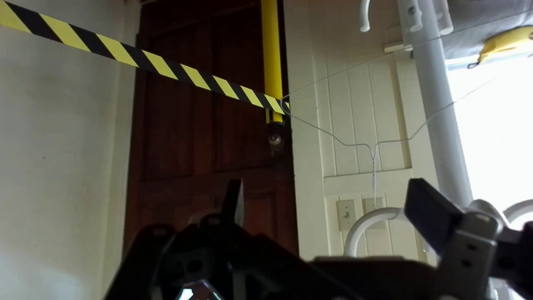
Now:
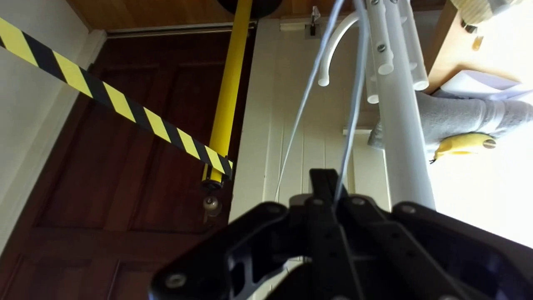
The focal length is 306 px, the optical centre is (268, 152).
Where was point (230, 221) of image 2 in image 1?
[293, 151]
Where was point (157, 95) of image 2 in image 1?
[202, 51]
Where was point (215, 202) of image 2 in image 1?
[278, 138]
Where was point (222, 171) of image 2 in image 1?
[282, 113]
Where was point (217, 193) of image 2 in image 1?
[278, 130]
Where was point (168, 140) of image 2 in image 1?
[237, 98]
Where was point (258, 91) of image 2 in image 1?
[294, 25]
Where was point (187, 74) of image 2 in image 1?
[223, 24]
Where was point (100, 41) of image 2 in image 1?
[138, 8]
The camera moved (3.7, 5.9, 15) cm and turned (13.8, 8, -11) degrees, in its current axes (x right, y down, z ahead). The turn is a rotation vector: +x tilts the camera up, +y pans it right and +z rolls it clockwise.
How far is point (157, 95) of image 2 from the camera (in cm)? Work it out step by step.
In image 1: (202, 51)
Lens distortion: small
Without the rotation = (202, 51) rotated by (-13.8, -8, 11) degrees = (174, 111)
Parallax in x = 174 - 157 = 17 px
Pixels from centre = 174 - 268 = -94 px
Depth = (focal length * move right - pixels from centre * move ahead) / parallax = (306 * 3.7 - (-94) * 15) / 17 = (1132.2 - (-1410)) / 17 = 2542.2 / 17 = 149.5 cm
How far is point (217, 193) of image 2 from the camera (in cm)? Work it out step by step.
In image 1: (278, 130)
Lens distortion: small
Without the rotation = (278, 130) rotated by (-13.8, -8, 11) degrees = (232, 202)
Parallax in x = 232 - 217 = 15 px
Pixels from centre = 232 - 268 = -36 px
Depth = (focal length * move right - pixels from centre * move ahead) / parallax = (306 * 3.7 - (-36) * 15) / 15 = (1132.2 - (-540)) / 15 = 1672.2 / 15 = 111.5 cm
